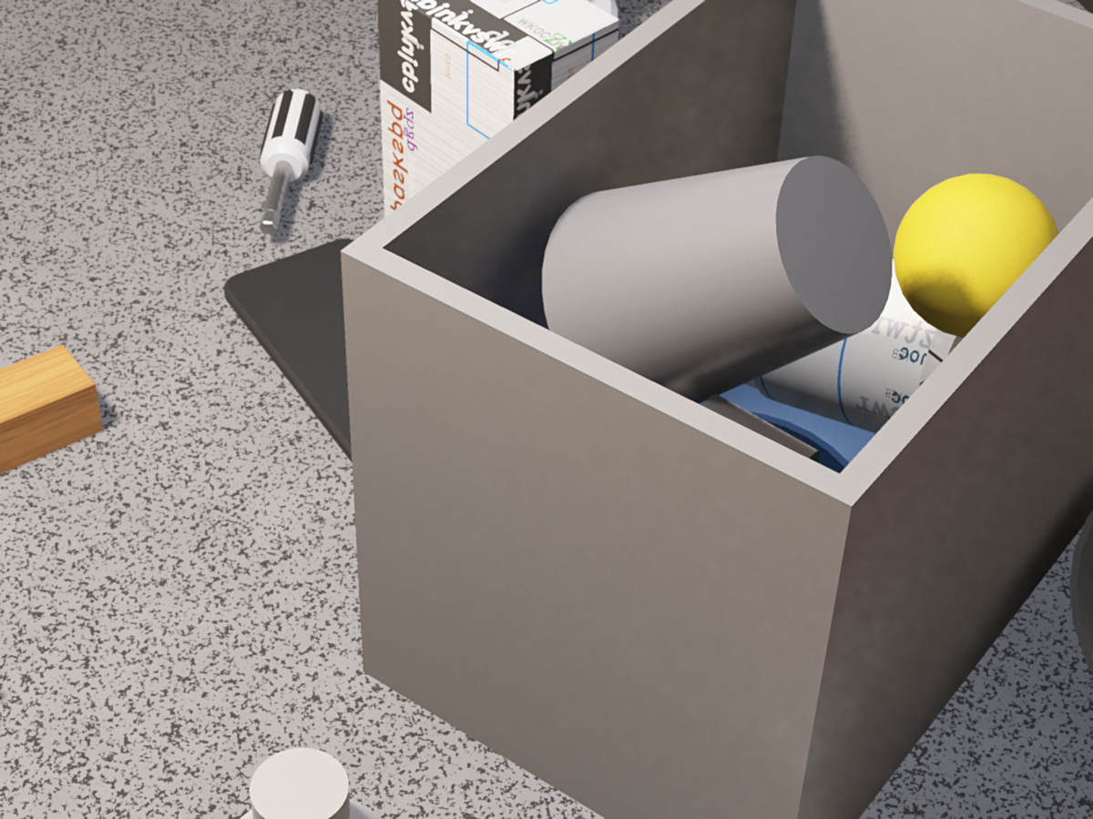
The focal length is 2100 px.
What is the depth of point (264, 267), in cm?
104.1
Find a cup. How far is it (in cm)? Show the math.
Location: (720, 272)
Opposite edges: (546, 314), (892, 257)
Apparent size = √((892 − 546)² + (314 − 257)²) = 351 px
Physical size ≈ 12.7 cm
Depth = focal length × physical size / apparent size = 2100 × 12.7 / 351 = 76.0 cm
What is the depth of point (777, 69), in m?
0.924
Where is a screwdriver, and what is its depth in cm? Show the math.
Location: (288, 148)
Opposite edges: (261, 156), (308, 168)
Apparent size = √((308 − 261)² + (168 − 156)²) = 49 px
Physical size ≈ 2.5 cm
Depth = focal length × physical size / apparent size = 2100 × 2.5 / 49 = 107.1 cm
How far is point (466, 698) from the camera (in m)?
0.823
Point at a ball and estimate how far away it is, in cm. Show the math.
Location: (967, 247)
Opposite edges: (909, 303), (1017, 184)
Apparent size = √((1017 − 909)² + (303 − 184)²) = 161 px
Physical size ≈ 6.1 cm
Depth = focal length × physical size / apparent size = 2100 × 6.1 / 161 = 79.6 cm
